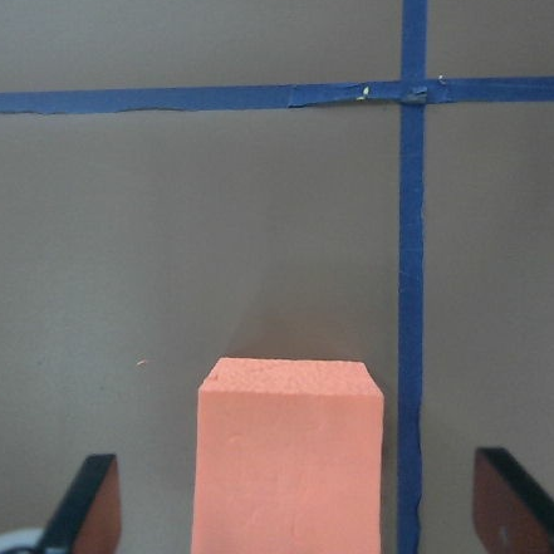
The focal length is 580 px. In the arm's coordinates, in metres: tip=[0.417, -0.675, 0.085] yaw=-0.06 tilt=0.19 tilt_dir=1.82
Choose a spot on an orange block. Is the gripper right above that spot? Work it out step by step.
Orange block: pixel (289, 437)
Spot straight below the gripper: (292, 443)
Offset right in the picture ≈ -0.001 m
Offset up in the picture ≈ 0.001 m
Picture right, in the arm's axes = (cos(yaw), sin(yaw)) = (cos(-0.06), sin(-0.06)) = (0.998, -0.060)
Picture up, in the arm's axes = (-sin(yaw), cos(yaw)) = (0.060, 0.998)
Move = offset right × picture right + offset up × picture up = -0.001 × (0.998, -0.060) + 0.001 × (0.060, 0.998) = (-0.001, 0.001) m
New position = tip + move = (0.417, -0.675) + (-0.001, 0.001) = (0.416, -0.674) m
Length of the move = √((-0.001)² + 0.001²) = 0.001 m
Lined up (within 0.02 m)? 0.001 < 0.02, so yes
